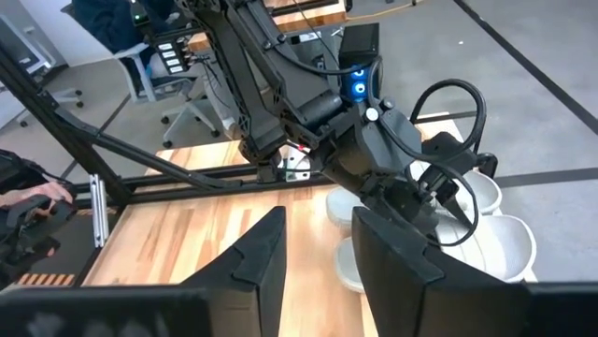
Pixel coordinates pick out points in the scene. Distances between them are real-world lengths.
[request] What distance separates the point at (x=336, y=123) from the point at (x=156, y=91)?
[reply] Around 217.3 cm.
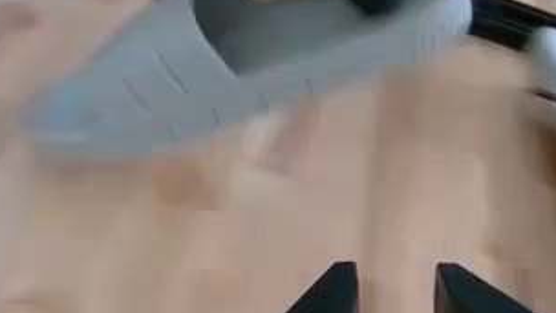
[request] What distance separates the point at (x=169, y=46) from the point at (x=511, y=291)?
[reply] Around 26.9 cm.
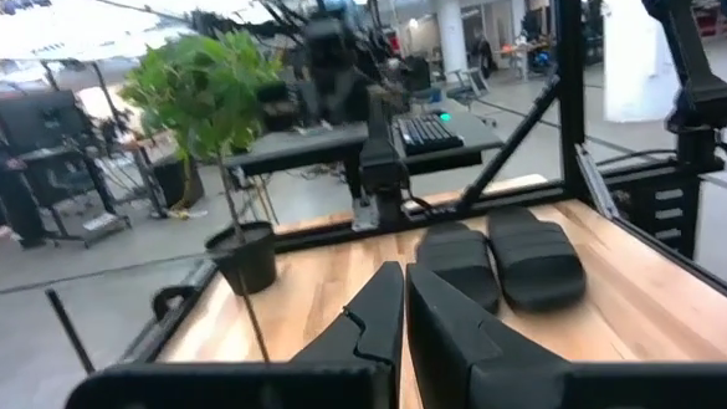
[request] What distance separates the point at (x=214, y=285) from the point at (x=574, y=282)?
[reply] Around 58.0 cm.
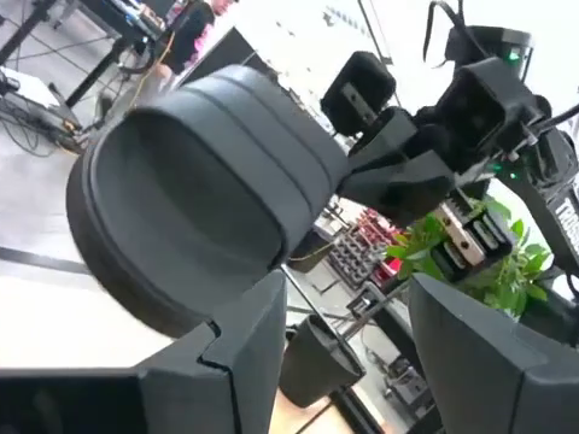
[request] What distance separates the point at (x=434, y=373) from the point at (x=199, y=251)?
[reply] Around 13.8 cm.
